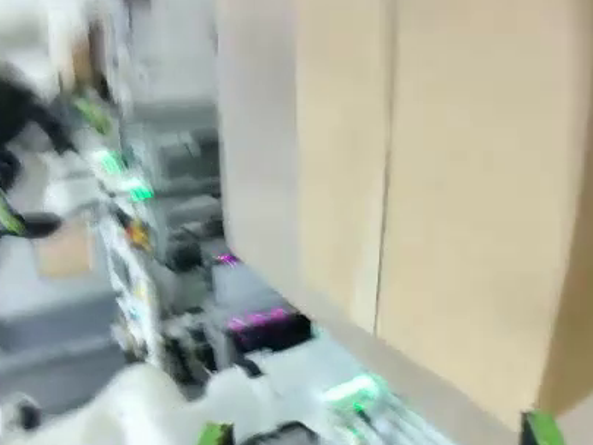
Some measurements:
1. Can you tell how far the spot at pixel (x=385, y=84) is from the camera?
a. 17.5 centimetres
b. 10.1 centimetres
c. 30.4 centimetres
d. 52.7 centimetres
c
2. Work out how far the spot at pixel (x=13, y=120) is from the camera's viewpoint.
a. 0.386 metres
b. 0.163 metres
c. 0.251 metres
a
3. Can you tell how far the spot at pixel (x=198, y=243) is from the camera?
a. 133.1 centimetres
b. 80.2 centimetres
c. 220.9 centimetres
c
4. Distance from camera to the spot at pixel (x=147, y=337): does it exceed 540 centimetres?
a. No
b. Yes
a
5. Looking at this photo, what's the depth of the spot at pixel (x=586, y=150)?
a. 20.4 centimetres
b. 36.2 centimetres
a
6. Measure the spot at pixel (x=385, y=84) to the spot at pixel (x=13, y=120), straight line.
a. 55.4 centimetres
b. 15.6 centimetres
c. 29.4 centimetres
c
